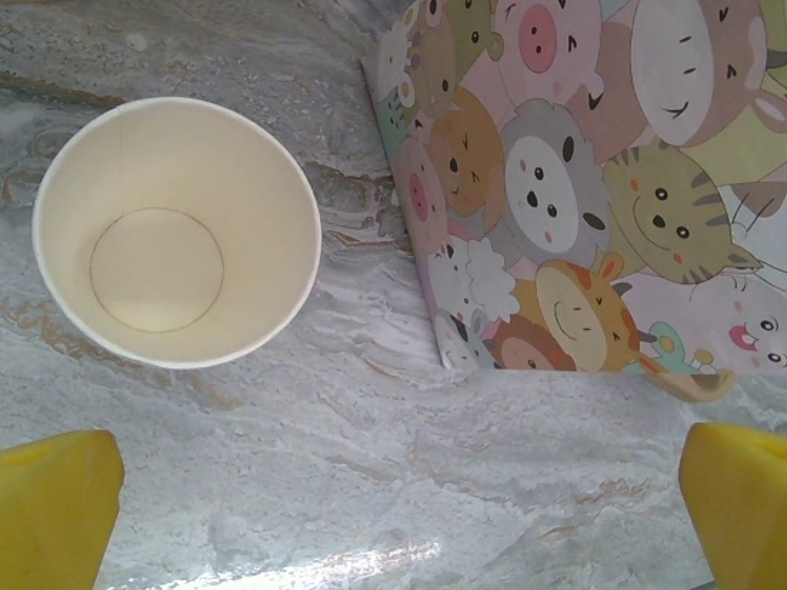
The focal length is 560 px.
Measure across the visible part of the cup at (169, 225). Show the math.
True size ~ 8.6 cm
Edges: (77, 133), (276, 332)
Apparent size = sqrt((276 - 77)**2 + (332 - 133)**2) = 281 px
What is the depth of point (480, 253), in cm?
29.1
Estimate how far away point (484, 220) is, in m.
0.281
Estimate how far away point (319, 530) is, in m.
0.309
